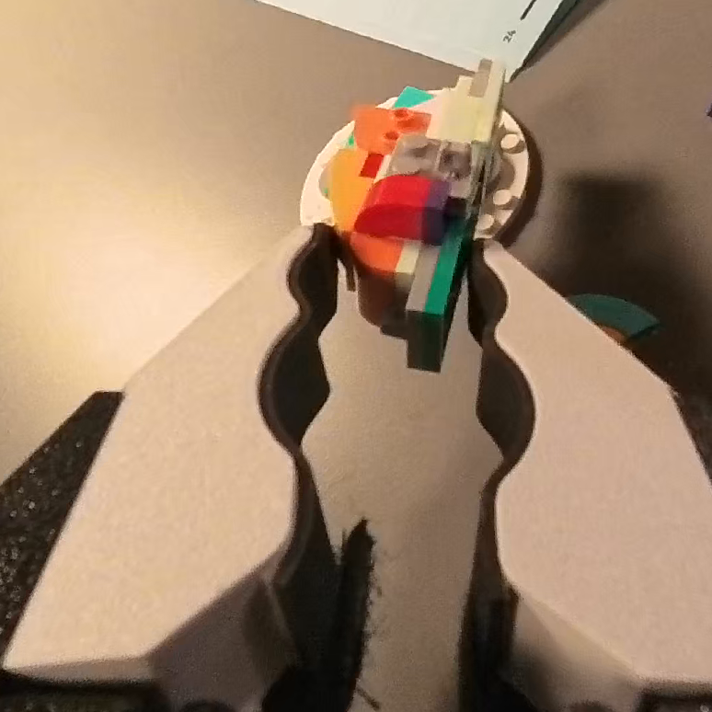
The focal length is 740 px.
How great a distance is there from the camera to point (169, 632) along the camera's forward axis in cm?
6.8

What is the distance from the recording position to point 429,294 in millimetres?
122

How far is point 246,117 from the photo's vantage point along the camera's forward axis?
0.24m

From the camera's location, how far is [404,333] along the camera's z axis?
137 millimetres

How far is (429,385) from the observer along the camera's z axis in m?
0.17
